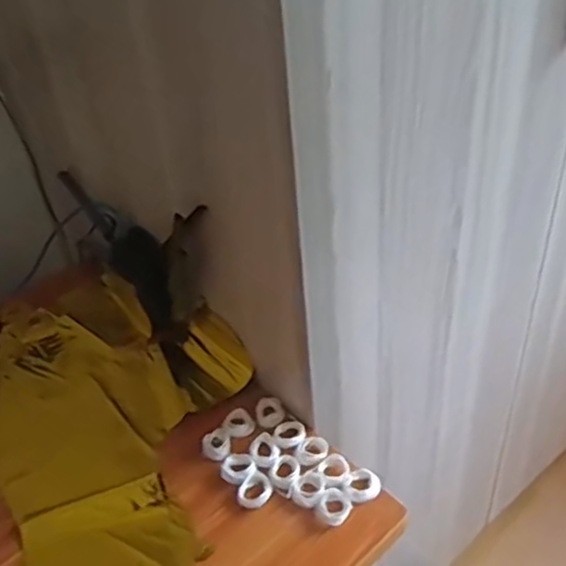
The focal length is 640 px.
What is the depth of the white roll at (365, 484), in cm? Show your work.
Edge pixels: (344, 486), (381, 486)
Real size ≈ 3.3 cm
Size in pixels = 381 - 344 = 37 px
Distance from the camera = focal length · real size / size in pixels = 640 · 3.3 / 37 = 57.1 cm
